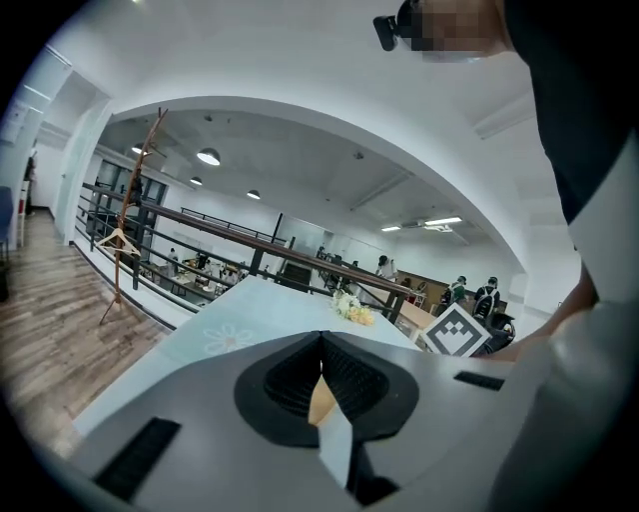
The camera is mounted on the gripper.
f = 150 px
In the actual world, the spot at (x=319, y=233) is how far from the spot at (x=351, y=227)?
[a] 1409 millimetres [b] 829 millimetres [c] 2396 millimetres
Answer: [a]
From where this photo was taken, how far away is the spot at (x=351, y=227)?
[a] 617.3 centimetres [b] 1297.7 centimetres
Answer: [a]
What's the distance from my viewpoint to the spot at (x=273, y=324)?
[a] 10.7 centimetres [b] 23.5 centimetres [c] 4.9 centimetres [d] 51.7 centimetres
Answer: [d]
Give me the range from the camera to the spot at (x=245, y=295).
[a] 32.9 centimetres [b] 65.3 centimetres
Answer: [b]
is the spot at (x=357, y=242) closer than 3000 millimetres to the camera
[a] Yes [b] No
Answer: [b]
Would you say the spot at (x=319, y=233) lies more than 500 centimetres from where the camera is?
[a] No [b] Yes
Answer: [b]
